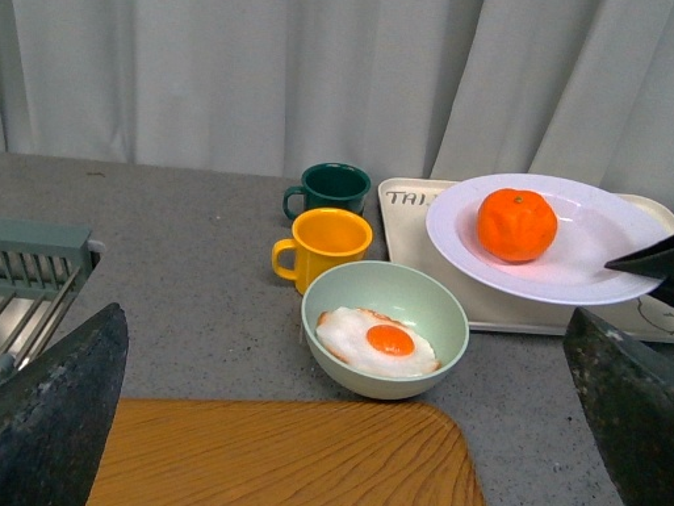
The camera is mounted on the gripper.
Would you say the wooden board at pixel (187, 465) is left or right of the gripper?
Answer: Hmm, left.
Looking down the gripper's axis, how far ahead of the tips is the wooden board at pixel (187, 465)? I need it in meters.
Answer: 0.146 meters more.
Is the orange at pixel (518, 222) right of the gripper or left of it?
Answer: Right, as far as I can tell.
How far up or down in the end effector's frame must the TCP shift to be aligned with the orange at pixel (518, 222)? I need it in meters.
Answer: Move the gripper 0.175 meters down.
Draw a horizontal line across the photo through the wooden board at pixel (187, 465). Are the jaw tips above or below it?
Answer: In the photo, the jaw tips are above the wooden board at pixel (187, 465).
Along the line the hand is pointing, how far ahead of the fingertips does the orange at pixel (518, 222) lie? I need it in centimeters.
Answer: Still 35.4 centimeters.
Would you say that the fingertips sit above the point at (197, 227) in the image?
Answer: No.
